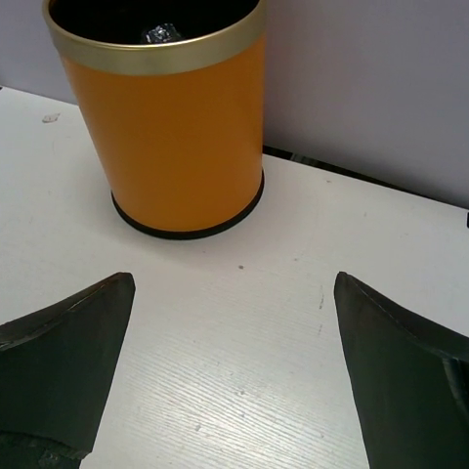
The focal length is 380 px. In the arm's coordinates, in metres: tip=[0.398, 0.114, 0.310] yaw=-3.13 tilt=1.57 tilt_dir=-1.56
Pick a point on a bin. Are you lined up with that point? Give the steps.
Bin: at (172, 109)
Going straight down, the gripper lands at: (243, 443)
Offset right in the picture ≈ -0.070 m
Offset up in the picture ≈ 0.252 m
Picture right, in the arm's axes = (cos(yaw), sin(yaw)) = (cos(-3.13), sin(-3.13)) = (-1.000, -0.012)
Picture up, in the arm's axes = (-sin(yaw), cos(yaw)) = (0.012, -1.000)
Move = offset right × picture right + offset up × picture up = -0.070 × (-1.000, -0.012) + 0.252 × (0.012, -1.000) = (0.073, -0.251) m
New position = tip + move = (0.398, 0.114) + (0.073, -0.251) = (0.471, -0.137) m
Length of the move = √(0.073² + (-0.251)²) = 0.261 m
Lined up (within 0.02 m)? 0.261 ≥ 0.02, so no
